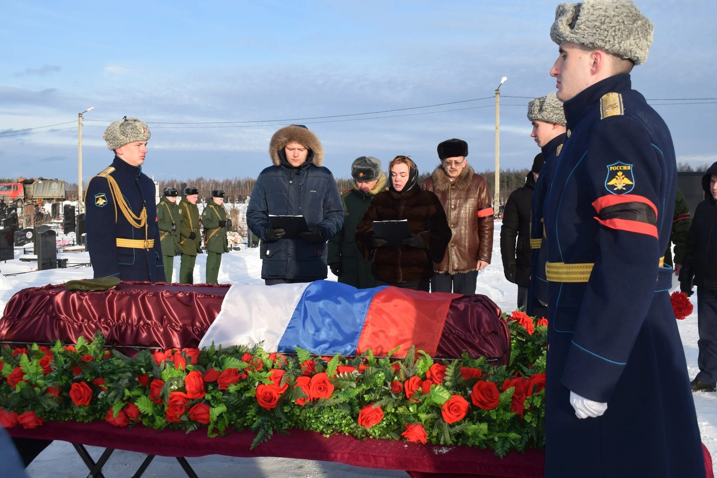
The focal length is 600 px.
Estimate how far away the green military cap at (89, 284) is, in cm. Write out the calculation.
Edge pixels: (65, 287), (120, 282)
True size ≈ 29.6 cm
Size in pixels = √((120 - 65)² + (287 - 282)²) = 55 px
Distance from the camera = focal length × true size / size in pixels = 600 × 29.6 / 55 = 322.9 cm
